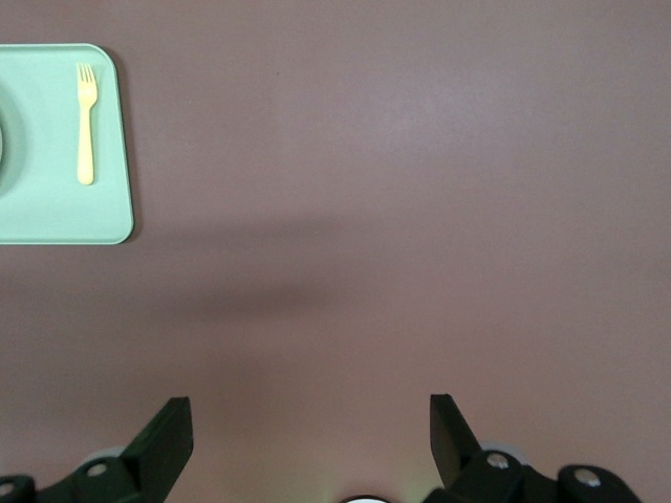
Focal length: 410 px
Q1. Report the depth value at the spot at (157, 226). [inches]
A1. 23.0 inches

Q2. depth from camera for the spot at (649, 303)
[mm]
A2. 565 millimetres

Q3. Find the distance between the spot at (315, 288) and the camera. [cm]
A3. 59.2 centimetres

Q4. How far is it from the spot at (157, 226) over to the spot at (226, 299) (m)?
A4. 0.145 metres

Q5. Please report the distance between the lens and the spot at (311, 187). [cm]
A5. 55.9 centimetres

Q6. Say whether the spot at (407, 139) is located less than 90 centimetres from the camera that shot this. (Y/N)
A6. Y

